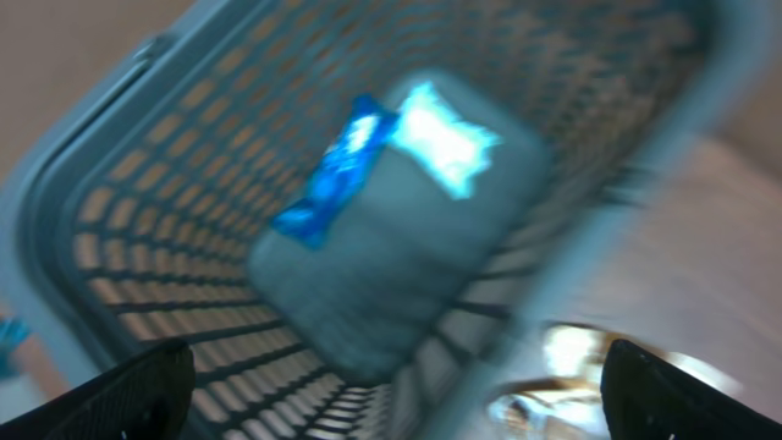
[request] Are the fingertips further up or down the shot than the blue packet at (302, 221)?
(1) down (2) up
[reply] 1
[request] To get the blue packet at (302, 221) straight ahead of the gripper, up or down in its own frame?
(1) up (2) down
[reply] 2
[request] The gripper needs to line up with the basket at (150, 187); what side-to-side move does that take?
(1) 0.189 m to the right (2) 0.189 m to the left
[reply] 2
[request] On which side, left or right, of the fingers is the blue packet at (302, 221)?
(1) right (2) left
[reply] 2
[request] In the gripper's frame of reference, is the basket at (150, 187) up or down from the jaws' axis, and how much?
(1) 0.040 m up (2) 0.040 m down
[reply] 2
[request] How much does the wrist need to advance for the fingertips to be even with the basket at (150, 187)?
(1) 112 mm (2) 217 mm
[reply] 2
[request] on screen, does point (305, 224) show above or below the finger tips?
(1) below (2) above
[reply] 2
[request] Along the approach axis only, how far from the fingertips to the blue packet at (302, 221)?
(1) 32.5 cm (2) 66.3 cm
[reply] 1
